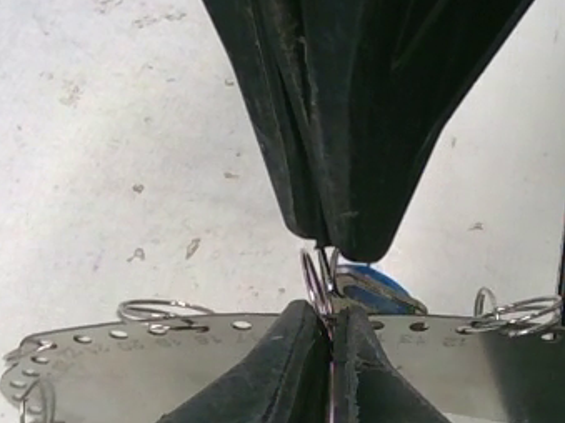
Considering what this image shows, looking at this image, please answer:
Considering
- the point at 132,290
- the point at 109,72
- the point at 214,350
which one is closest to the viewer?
the point at 214,350

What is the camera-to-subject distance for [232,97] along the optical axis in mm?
374

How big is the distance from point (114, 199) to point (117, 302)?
0.06 m

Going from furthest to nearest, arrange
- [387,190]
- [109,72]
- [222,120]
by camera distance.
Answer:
[109,72], [222,120], [387,190]

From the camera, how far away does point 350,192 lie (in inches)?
4.63

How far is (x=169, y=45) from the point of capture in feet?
1.32

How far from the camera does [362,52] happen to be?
0.322ft

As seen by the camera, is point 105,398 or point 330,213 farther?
point 105,398

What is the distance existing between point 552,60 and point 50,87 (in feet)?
0.86

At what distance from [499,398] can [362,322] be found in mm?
57

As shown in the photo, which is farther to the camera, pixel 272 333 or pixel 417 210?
pixel 417 210

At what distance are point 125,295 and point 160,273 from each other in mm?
17

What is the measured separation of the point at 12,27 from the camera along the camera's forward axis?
0.42 metres

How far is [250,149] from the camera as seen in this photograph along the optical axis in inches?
13.87

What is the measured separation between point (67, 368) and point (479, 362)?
94mm

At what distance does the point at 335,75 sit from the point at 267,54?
0.042ft

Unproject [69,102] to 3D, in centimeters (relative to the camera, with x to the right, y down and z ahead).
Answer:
(-10.8, -5.5, 38.3)

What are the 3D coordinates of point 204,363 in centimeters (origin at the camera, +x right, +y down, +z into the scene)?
(-1.7, 3.4, 16.2)

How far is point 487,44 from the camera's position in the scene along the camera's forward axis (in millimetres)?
121

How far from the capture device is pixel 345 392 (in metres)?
0.09

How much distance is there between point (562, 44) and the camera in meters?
0.38

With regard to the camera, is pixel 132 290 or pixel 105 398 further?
pixel 132 290

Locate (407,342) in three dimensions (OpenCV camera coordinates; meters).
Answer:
(0.027, 0.028, 0.154)
